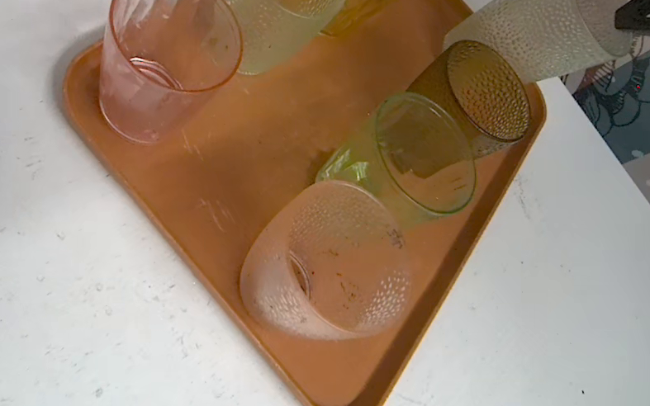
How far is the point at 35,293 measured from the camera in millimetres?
270

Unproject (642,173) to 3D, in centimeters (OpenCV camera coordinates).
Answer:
(32.6, -3.4, 68.4)

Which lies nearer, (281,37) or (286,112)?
(281,37)

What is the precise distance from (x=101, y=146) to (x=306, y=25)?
0.142 m

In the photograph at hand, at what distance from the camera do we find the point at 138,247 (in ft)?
1.022

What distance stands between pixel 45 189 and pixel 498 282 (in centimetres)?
33.8

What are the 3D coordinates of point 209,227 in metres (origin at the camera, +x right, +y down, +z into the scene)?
(-0.073, 0.014, 0.338)

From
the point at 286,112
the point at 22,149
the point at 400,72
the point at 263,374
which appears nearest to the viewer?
the point at 22,149

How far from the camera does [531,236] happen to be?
508mm

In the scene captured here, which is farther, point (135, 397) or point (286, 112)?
point (286, 112)

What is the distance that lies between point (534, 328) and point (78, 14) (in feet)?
1.295

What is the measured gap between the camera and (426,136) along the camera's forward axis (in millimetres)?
378

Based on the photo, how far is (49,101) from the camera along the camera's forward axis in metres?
0.307

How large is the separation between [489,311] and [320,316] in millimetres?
218

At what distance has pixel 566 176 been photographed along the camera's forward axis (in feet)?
1.855

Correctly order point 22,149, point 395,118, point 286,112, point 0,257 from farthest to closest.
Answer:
point 286,112 > point 395,118 > point 22,149 > point 0,257

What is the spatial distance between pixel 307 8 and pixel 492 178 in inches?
8.57

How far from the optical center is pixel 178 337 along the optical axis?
309mm

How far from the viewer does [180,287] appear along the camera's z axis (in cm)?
31.9

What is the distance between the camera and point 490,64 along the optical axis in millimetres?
408

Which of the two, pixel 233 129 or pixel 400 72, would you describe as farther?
pixel 400 72

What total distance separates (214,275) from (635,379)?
1.184ft

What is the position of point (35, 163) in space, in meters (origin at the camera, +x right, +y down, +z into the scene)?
(-0.165, -0.020, 0.291)
